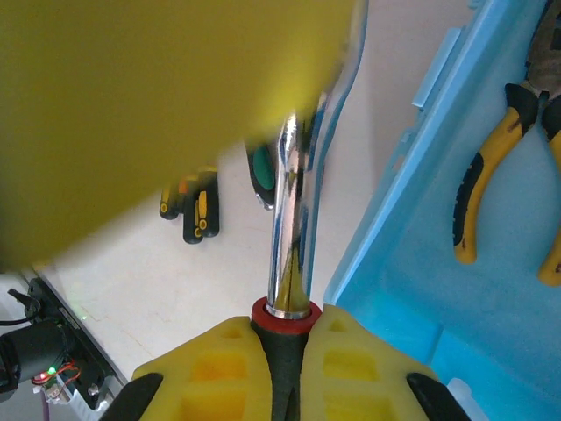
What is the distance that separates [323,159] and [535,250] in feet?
0.543

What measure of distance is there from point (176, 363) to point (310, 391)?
27 millimetres

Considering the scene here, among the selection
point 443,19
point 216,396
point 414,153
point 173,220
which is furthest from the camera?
point 173,220

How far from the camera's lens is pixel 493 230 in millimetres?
190

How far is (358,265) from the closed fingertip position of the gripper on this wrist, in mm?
83

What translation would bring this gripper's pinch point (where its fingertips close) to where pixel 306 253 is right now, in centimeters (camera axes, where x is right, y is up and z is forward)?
(0.5, 2.3, -1.2)

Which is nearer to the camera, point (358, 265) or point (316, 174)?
point (316, 174)

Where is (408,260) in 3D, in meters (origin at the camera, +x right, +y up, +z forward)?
(0.082, -0.031, 0.216)

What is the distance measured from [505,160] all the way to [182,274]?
27.4cm

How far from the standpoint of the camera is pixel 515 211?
0.603 ft

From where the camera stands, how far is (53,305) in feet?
1.506

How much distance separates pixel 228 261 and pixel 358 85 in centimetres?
17.4

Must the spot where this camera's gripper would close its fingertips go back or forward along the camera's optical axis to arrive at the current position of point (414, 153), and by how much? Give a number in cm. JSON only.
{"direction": "forward", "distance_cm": 5.2}

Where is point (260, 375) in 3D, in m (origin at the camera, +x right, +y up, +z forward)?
(-0.003, -0.030, 0.063)

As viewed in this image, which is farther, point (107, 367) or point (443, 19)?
point (107, 367)

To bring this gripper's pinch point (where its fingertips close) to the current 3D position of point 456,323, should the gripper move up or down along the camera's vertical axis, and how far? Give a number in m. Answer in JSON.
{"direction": "down", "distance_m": 0.034}

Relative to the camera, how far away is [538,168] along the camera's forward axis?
0.177 metres

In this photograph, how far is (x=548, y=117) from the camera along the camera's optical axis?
0.541 ft

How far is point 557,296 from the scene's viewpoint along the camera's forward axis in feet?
0.579

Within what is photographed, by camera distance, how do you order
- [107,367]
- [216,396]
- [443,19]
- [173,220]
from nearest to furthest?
[216,396] < [443,19] < [173,220] < [107,367]

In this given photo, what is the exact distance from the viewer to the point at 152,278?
1.168ft

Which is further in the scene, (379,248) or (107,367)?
(107,367)

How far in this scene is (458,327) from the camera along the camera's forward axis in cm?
20.3

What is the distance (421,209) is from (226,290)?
177mm

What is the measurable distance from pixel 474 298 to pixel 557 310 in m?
0.037

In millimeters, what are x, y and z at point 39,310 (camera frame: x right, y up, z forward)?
(-332, -138, 472)

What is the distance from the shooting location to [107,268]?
15.66 inches
